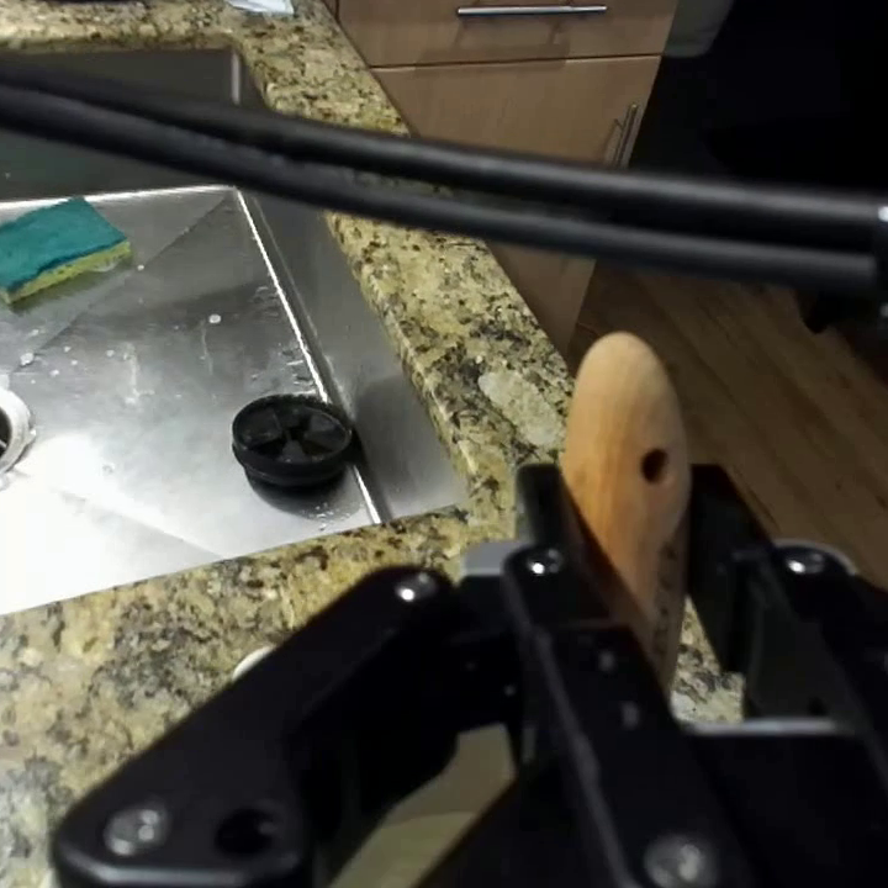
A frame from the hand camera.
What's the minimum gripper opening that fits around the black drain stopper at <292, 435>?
~3.3 in
